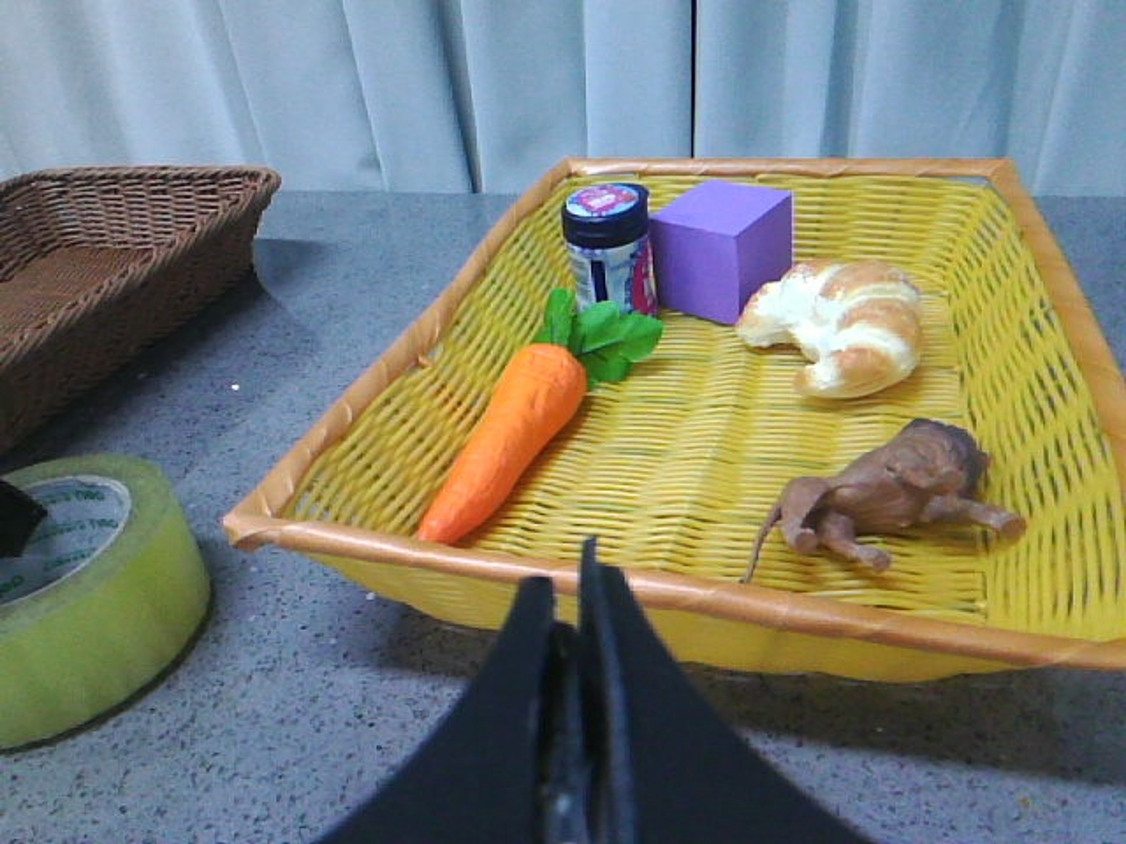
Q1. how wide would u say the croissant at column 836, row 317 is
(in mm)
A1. It's about 97 mm across.

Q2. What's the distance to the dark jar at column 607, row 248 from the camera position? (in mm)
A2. Estimated at 469 mm.

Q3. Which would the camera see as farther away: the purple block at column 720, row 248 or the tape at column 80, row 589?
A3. The purple block is deeper.

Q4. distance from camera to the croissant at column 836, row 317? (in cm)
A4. That's 43.8 cm.

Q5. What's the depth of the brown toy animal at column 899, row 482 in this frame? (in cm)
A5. It's roughly 33.3 cm from the lens.

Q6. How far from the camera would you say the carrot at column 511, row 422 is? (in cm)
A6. Depth: 39.1 cm.

